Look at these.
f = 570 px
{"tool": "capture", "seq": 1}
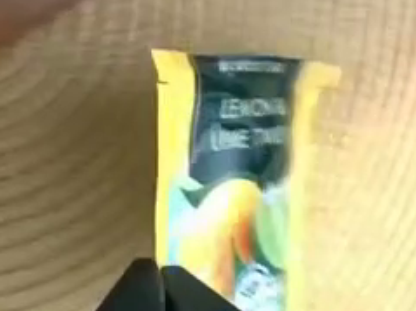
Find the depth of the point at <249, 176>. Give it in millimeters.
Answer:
140 millimetres
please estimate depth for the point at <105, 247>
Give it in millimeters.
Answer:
137 millimetres
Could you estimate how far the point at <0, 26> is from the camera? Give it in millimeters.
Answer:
121 millimetres
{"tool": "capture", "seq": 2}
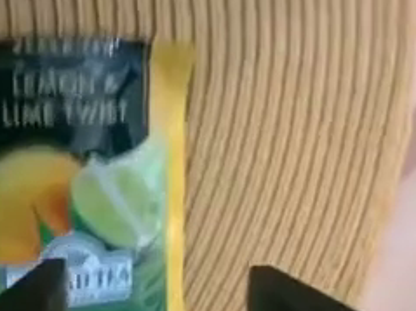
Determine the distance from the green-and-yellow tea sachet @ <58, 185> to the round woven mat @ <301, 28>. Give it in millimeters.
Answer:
84 millimetres
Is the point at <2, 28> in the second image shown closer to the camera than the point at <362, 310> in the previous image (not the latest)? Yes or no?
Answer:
yes
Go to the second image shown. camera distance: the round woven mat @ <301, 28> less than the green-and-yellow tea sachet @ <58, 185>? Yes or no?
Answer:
no
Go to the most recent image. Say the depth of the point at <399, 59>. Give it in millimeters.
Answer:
192 millimetres
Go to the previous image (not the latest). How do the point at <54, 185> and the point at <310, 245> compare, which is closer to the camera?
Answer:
the point at <54, 185>
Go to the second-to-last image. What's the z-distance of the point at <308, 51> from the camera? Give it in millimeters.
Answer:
154 millimetres
